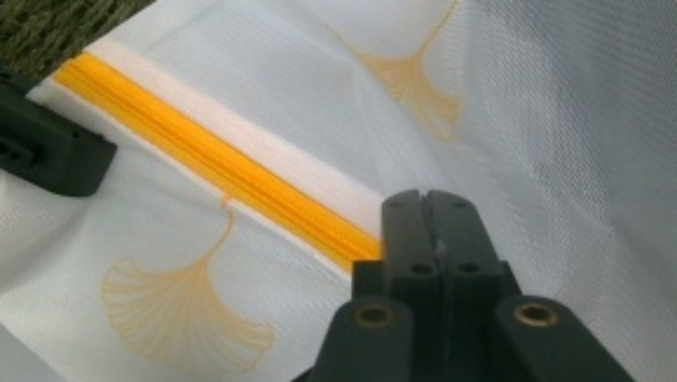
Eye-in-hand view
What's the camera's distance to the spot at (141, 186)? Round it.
roughly 0.18 meters

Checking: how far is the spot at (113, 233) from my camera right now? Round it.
roughly 0.18 meters

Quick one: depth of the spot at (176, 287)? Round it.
roughly 0.18 meters

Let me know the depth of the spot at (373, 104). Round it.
roughly 0.18 meters

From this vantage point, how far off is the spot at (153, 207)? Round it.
roughly 0.18 meters

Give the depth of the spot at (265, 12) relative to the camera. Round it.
roughly 0.19 meters

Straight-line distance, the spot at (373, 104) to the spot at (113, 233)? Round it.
roughly 0.10 meters

